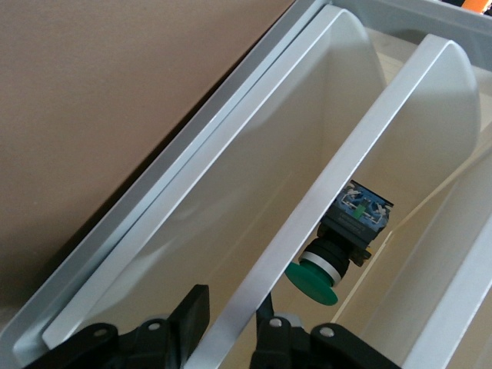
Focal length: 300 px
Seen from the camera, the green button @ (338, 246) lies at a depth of 8.8 inches.
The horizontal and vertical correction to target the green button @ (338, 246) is 3.1 inches right and 0.5 inches up.
